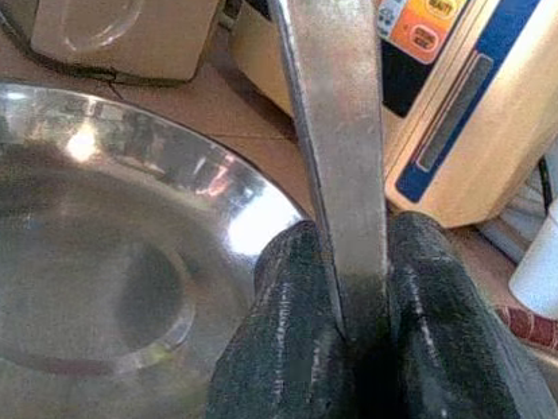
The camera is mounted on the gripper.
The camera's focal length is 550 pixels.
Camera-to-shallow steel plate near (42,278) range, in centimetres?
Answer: 19.9 cm
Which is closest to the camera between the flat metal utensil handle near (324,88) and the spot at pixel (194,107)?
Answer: the flat metal utensil handle near (324,88)
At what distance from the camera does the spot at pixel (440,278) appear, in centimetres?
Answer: 7.0 cm
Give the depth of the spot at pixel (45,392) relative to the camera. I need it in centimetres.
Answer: 16.3 cm
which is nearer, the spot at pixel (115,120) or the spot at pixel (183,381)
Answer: the spot at pixel (183,381)
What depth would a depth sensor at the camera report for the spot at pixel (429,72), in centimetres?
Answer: 29.0 cm
